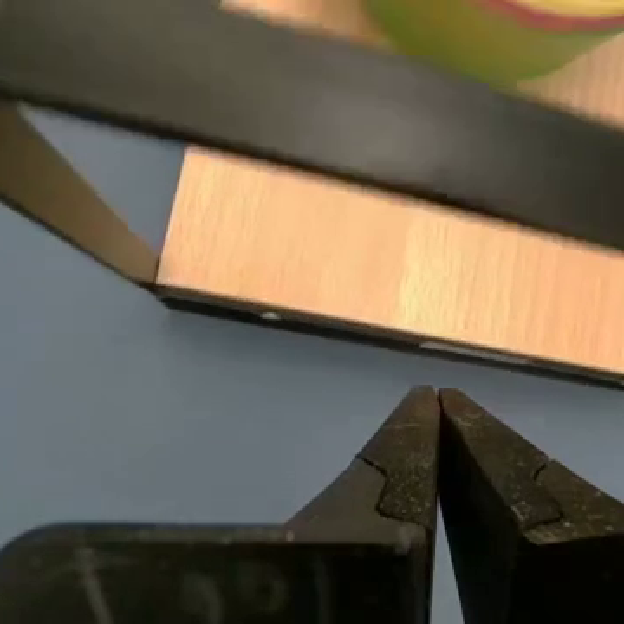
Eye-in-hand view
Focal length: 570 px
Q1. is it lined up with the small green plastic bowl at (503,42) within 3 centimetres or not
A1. No.

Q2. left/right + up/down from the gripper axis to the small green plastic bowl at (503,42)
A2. 0.026 metres right, 0.075 metres up.

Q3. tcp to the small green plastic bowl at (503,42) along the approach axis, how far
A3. 0.096 metres.

